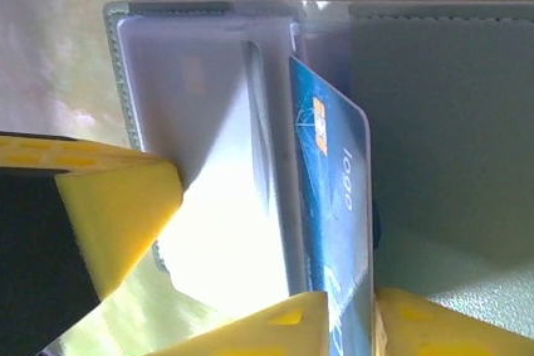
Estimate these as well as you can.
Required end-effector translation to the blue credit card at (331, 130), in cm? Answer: Left: 0.4 cm, up: 2.8 cm and forward: 2.1 cm.
